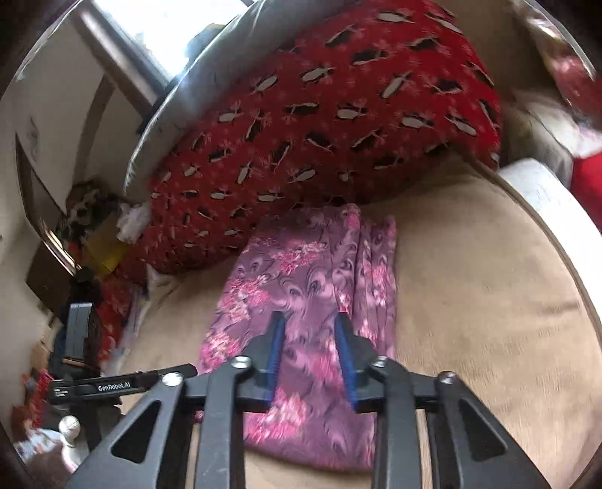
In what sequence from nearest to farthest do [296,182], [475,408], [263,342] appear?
[475,408] < [263,342] < [296,182]

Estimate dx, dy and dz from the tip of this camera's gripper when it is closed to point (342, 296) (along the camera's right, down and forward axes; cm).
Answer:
(3.2, -0.1, 6.9)

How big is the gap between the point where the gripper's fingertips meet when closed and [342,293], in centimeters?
7.8

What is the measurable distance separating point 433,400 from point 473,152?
344 millimetres

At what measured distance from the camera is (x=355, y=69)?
0.23 meters

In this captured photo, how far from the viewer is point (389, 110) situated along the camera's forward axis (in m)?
0.26

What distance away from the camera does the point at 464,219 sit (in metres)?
0.20

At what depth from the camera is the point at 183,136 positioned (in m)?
0.35

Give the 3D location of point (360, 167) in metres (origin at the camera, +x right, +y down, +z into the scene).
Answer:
(0.086, -0.139, 0.334)

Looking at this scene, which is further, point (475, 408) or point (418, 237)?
point (418, 237)

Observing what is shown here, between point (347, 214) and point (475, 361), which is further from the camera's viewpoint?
point (347, 214)

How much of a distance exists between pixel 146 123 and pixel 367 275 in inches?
31.52

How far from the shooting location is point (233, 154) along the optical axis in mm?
360

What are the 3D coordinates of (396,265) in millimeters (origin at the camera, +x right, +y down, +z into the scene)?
(93, 9, 221)

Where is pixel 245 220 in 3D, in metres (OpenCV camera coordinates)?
(-0.120, -0.074, 0.459)

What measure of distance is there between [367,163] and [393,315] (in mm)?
240

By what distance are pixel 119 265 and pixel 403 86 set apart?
116.1cm

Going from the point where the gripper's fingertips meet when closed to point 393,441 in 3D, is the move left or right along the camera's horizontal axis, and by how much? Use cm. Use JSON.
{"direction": "right", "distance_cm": 2.2}

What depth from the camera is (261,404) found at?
64mm

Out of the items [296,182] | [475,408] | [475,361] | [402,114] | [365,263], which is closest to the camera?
[475,408]

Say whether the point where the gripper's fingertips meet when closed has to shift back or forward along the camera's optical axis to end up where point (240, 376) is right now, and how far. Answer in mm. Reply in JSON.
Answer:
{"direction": "back", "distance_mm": 59}

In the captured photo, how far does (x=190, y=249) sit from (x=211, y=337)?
1.329 feet

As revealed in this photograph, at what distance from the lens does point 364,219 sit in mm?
275

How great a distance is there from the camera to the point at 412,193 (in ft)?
0.93

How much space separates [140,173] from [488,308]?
612mm

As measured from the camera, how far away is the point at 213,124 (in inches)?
12.81

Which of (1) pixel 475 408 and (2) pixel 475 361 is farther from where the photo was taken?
(2) pixel 475 361
